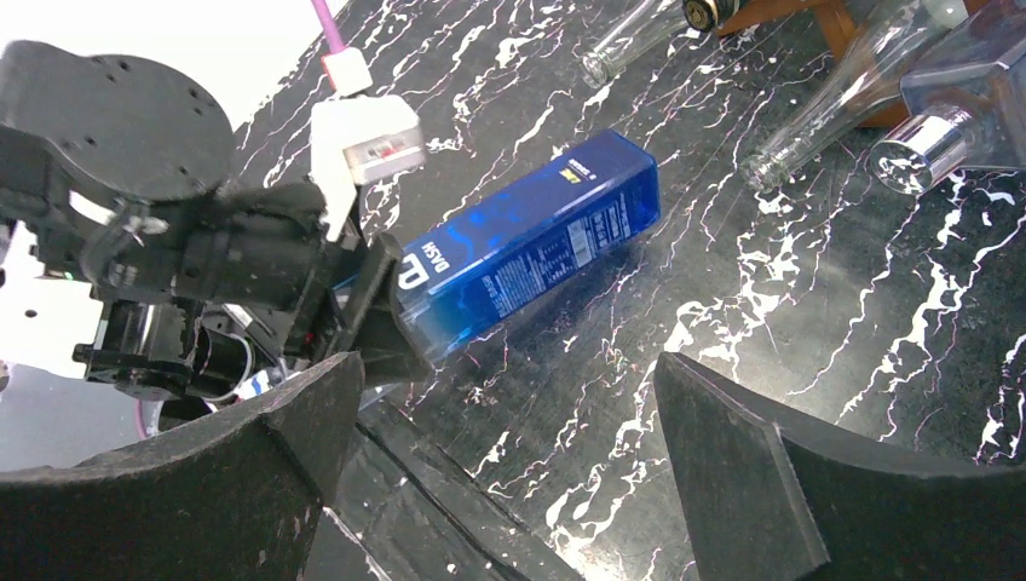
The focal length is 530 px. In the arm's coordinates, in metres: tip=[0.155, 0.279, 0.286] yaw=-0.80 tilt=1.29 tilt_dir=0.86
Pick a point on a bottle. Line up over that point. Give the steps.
Bottle: at (963, 85)
Going straight down, the gripper lands at: (619, 459)
Error right in the image ≈ 0.194 m
Error up in the image ≈ 0.145 m
Image right, in the arm's axes = (cos(yaw), sin(yaw)) = (cos(-0.80), sin(-0.80)) = (0.697, -0.717)
Image up, in the arm's axes = (-sin(yaw), cos(yaw)) = (0.717, 0.697)
Move = error right * image right + error up * image up = 0.194 * (0.697, -0.717) + 0.145 * (0.717, 0.697) = (0.239, -0.038) m
Goal = tip + move = (0.155, 0.279) + (0.239, -0.038) = (0.394, 0.241) m
Distance to move = sqrt(0.239^2 + (-0.038)^2) = 0.242 m
Already lined up (within 0.02 m)? 0.242 >= 0.02, so no
